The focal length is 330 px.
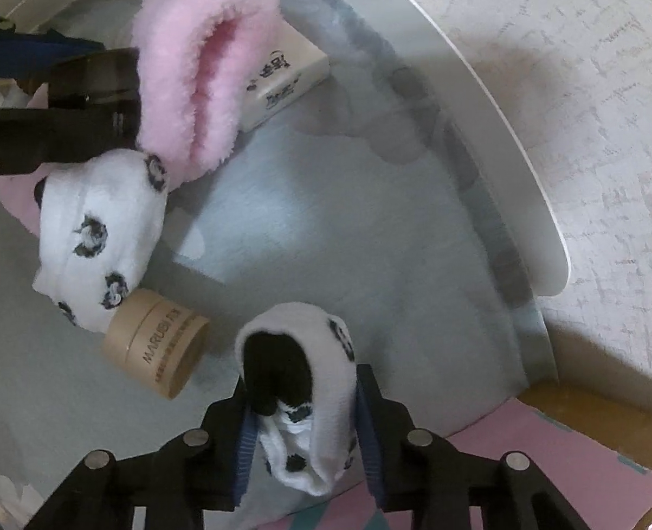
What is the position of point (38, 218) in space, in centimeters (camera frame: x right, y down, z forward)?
(-12.4, -2.2, 10.4)

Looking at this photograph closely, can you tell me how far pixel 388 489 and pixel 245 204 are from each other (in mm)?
140

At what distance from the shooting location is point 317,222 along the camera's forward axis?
6.63 inches

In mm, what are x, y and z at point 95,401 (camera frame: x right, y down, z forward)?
(-157, 93, 174)

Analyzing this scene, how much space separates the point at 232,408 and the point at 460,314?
0.136 meters

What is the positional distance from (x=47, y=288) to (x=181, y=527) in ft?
0.354

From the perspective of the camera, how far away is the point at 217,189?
0.526 feet

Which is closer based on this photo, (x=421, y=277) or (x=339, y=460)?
(x=339, y=460)

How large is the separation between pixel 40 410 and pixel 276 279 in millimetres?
219

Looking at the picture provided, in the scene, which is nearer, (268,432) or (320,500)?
(268,432)

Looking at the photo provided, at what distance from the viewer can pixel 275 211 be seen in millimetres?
165

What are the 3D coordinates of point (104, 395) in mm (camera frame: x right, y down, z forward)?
(-147, 86, 174)

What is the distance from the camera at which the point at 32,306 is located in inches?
6.55

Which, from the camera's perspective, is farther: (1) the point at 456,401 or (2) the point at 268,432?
(1) the point at 456,401

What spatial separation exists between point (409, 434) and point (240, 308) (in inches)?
4.42

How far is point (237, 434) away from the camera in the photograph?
81mm

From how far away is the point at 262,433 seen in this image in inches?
4.06

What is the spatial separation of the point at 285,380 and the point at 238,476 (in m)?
0.035

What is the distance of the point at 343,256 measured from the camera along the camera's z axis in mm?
171

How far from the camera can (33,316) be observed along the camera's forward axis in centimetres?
16.7

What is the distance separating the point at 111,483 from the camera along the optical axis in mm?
56
